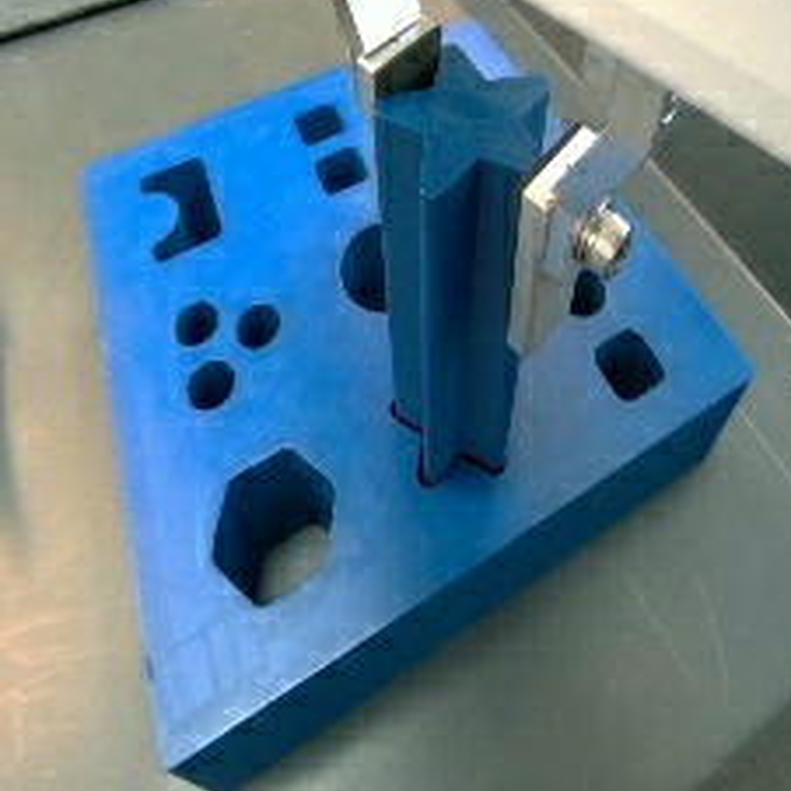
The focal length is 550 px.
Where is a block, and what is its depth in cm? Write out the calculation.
Position in the image: (239, 253)
Edges: (157, 142), (486, 607)
Apparent span = √((486 − 157)² + (607 − 142)²) = 570 px
True span ≈ 24.0 cm
Distance from the camera = focal length × true span / apparent span = 550 × 24.0 / 570 = 23.2 cm
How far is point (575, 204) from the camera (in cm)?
10.1
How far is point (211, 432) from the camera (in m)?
0.205
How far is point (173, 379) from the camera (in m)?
0.216
